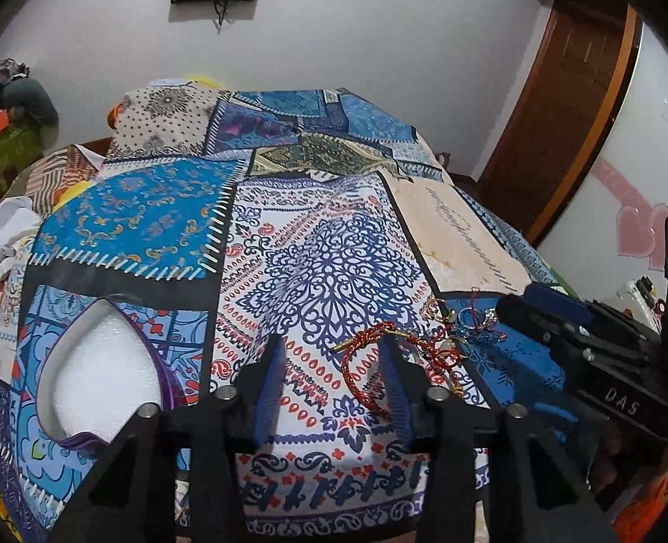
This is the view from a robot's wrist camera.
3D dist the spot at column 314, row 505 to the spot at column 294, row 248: 0.186 m
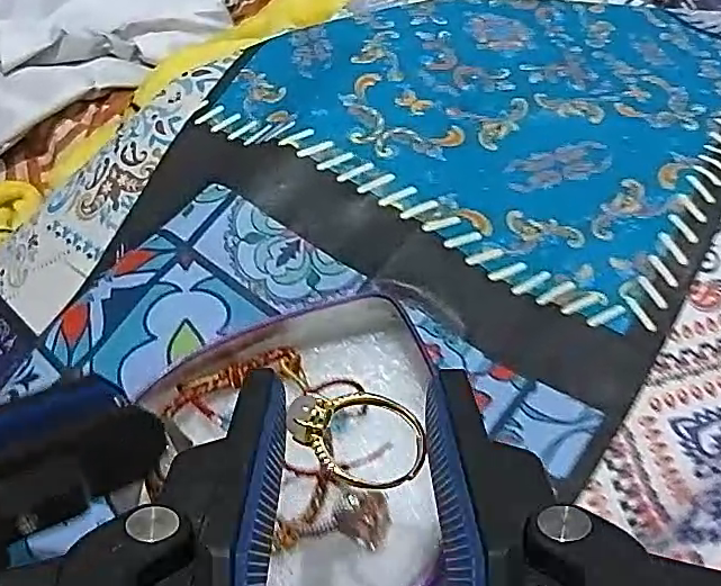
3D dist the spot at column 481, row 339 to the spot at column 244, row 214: 0.100 m
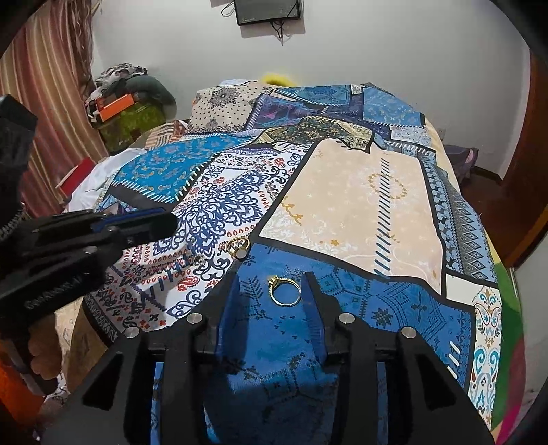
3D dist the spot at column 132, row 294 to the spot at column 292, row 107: 0.629 m
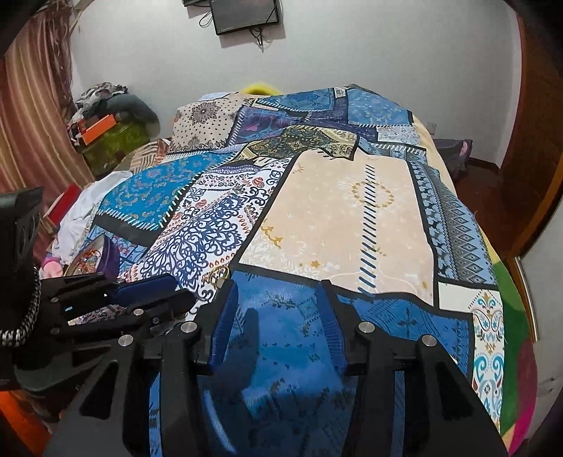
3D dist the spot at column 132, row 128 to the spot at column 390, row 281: 1.839 m
